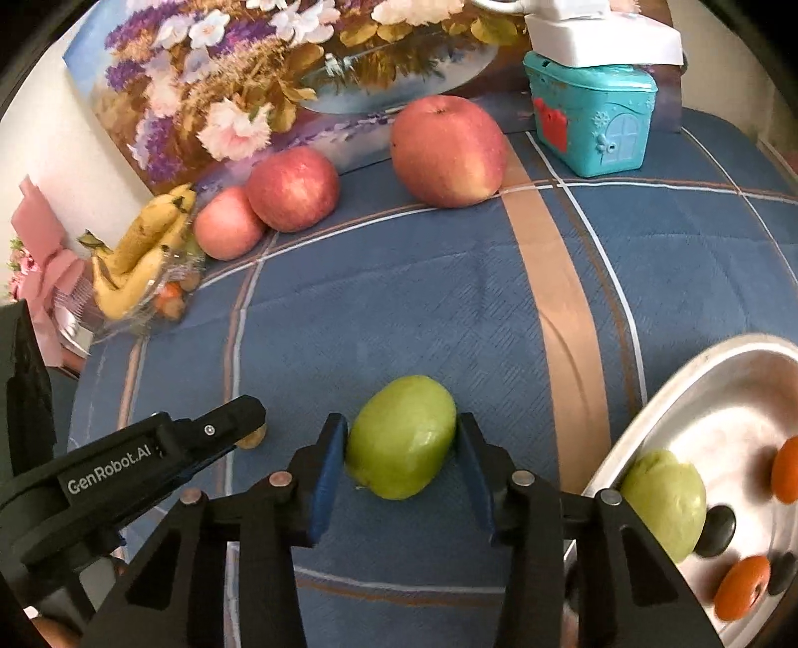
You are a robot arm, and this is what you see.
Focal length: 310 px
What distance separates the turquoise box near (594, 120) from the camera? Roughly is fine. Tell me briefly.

The range from the camera to the turquoise box near (594, 120) is 12 centimeters.

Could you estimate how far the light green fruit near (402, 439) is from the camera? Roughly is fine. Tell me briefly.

In camera coordinates, the light green fruit near (402, 439) has a depth of 10 centimeters.

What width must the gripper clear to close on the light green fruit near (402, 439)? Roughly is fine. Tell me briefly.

To grasp the light green fruit near (402, 439), the gripper must open about 4 centimeters.

